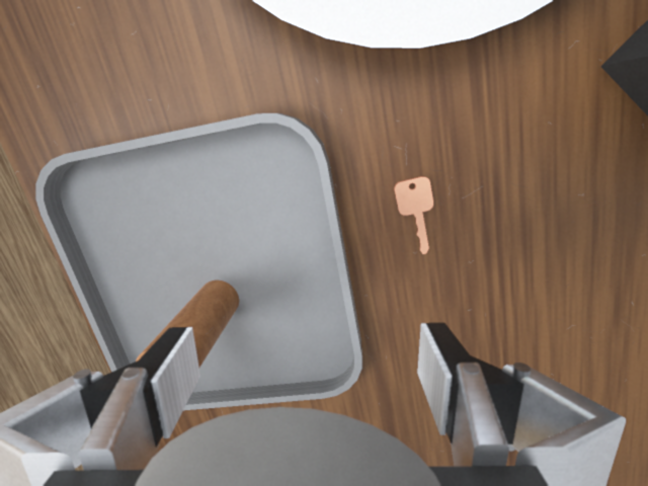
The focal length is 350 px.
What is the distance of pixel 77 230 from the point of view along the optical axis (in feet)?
0.746

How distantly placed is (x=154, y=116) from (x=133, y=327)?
0.474 feet

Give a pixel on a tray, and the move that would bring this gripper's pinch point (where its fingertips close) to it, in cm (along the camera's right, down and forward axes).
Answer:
[204,233], offset (-6.8, -4.8, 8.0)

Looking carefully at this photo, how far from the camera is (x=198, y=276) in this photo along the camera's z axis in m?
0.231

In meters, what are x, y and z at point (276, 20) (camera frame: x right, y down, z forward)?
(-0.024, -0.114, 0.181)

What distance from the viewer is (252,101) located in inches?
7.67

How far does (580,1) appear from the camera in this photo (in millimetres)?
167

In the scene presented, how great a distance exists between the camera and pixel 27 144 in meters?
0.214

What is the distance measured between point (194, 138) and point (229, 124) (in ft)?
0.095

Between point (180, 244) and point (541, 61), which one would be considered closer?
point (541, 61)

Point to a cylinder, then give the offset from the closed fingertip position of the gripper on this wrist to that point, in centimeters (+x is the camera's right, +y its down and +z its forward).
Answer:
[206, 316], offset (-5.8, -0.2, 5.4)

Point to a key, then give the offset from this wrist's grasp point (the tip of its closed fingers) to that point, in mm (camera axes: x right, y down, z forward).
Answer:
[415, 204], offset (59, -65, 63)

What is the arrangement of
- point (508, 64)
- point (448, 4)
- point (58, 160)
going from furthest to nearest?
1. point (58, 160)
2. point (508, 64)
3. point (448, 4)

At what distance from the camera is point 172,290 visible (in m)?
0.236

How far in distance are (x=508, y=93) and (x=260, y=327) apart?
0.660ft

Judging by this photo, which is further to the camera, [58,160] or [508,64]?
[58,160]

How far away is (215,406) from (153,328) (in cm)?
7.0

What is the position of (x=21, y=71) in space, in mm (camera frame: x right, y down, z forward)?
(-172, -97, 200)

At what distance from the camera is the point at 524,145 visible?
0.623 feet

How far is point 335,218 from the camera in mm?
197
